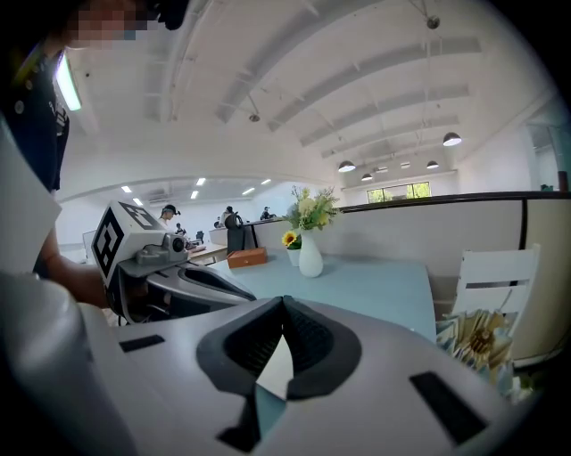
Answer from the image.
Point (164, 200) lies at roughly 4.07 metres from the camera.
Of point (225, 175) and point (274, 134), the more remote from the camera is point (274, 134).
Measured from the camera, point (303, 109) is 2.66 metres away.
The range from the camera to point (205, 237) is 5.01 metres.
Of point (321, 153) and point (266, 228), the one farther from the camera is point (321, 153).
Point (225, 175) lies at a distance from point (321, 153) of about 4.04 metres.
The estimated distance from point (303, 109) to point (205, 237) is 5.43 metres.
